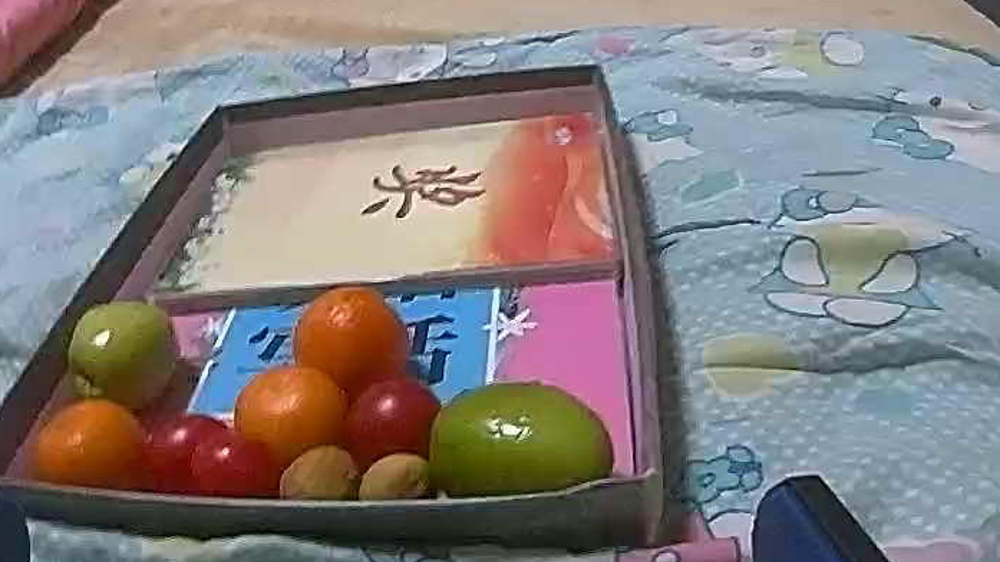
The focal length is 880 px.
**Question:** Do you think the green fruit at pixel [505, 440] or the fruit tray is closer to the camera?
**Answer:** The green fruit

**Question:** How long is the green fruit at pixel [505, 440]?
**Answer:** 0.05 m

